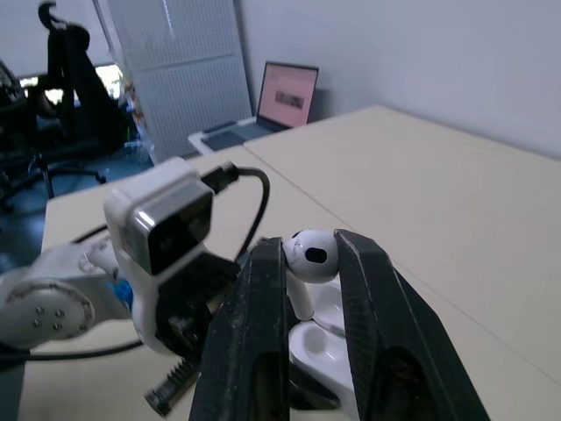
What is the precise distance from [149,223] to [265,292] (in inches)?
3.92

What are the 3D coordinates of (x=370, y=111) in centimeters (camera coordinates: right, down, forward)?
(22.2, -25.1, 85.8)

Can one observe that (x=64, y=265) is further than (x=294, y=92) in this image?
No

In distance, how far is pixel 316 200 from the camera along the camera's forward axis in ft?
1.753

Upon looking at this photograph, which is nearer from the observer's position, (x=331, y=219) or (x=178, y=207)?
(x=178, y=207)

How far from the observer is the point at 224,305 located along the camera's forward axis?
6.8cm

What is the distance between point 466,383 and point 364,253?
32mm

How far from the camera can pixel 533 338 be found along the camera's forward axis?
29.9cm

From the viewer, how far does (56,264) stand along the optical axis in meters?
0.240

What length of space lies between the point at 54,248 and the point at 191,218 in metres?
0.156

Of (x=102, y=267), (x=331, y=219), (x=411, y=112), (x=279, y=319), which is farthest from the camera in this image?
(x=411, y=112)

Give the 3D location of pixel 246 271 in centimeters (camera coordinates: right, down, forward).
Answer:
(-0.8, 1.3, 7.7)

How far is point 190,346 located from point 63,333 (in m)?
0.125

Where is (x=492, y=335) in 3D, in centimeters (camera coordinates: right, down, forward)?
(19.1, 11.2, 30.7)

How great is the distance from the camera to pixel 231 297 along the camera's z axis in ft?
0.229

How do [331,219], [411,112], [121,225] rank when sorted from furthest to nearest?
1. [411,112]
2. [331,219]
3. [121,225]

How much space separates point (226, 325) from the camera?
0.064 metres

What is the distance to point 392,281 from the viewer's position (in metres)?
0.071

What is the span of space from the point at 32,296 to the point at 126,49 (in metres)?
1.207

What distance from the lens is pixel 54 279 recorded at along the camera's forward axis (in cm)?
23.0

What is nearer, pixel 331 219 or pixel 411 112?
pixel 331 219

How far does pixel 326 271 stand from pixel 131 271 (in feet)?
0.407

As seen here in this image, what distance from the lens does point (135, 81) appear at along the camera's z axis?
4.092 feet
